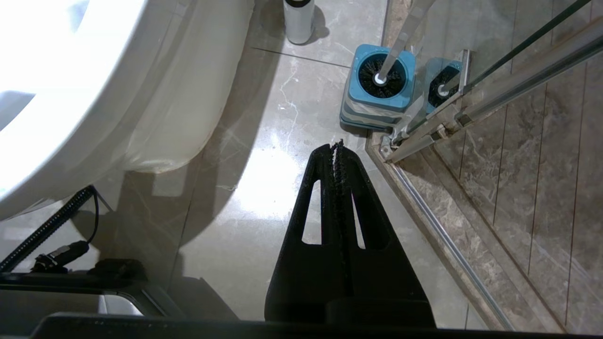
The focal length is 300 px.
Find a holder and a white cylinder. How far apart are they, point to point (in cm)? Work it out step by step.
Holder: pixel (376, 101), depth ≈ 45.2 cm
White cylinder: pixel (297, 18), depth ≈ 52.4 cm
Gap in the image plane ≈ 19.8 cm
Depth gap = 52.4 - 45.2 = 7.2 cm
Total distance = sqrt(gap in the image plane^2 + depth gap^2) = sqrt(19.8^2 + 7.2^2) = 21.1 cm
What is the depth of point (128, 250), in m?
0.558
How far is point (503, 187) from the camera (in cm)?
55.5
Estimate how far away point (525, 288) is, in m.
0.523
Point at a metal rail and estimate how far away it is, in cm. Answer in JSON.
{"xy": [470, 108], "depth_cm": 28.3}
